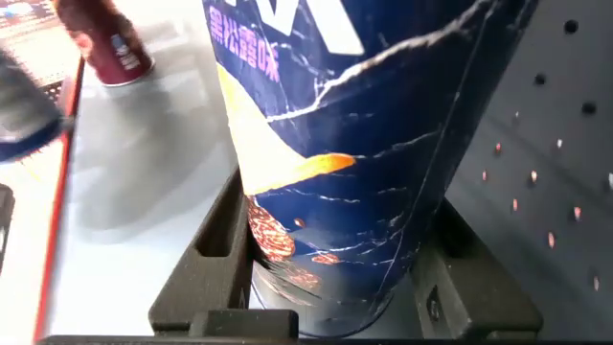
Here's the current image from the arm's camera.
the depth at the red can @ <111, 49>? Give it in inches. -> 12.8 inches.
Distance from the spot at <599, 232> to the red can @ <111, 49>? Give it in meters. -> Roughly 0.424 meters in a straight line.
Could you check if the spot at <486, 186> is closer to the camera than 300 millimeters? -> Yep.
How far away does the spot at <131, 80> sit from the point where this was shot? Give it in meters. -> The depth is 0.360 meters.
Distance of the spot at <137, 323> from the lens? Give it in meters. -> About 0.188 meters from the camera.
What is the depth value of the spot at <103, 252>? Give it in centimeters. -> It's about 22.2 centimeters away.
